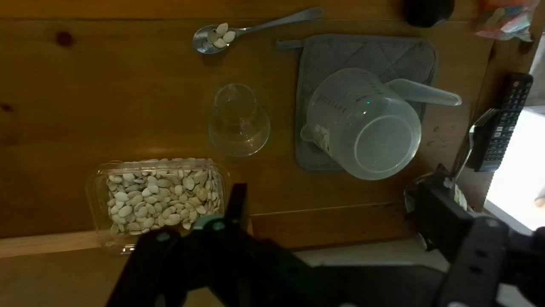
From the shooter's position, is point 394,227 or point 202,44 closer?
point 202,44

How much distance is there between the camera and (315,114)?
16.93 inches

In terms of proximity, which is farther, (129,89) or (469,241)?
(129,89)

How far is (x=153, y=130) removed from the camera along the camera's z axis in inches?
17.54

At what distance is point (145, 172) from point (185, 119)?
93 millimetres

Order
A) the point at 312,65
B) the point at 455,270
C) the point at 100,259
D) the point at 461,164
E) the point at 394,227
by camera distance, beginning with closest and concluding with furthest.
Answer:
the point at 455,270 < the point at 312,65 < the point at 100,259 < the point at 461,164 < the point at 394,227

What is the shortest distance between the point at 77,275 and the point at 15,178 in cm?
16.4

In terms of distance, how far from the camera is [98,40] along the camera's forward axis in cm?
38.7

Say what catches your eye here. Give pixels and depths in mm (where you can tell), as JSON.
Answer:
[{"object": "spoon", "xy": [255, 30], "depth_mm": 405}, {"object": "fork", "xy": [471, 136], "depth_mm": 536}, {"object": "translucent whitish jug", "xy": [362, 121], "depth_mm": 351}, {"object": "remote", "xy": [507, 123], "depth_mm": 511}, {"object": "clear glass", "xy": [239, 121]}, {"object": "seed tub", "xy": [162, 198], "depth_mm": 449}]

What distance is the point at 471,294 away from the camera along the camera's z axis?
73 millimetres

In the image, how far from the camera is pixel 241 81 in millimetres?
436

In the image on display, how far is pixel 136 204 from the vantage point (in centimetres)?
44.0

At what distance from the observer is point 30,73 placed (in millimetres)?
390

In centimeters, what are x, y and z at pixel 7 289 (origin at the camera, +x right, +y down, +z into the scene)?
(-37.5, 18.8, 43.9)

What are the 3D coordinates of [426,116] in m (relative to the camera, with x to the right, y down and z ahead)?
(0.247, -0.063, 0.508)

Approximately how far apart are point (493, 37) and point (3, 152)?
0.70 metres

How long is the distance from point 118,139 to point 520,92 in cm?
61.2

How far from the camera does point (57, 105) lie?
0.41m
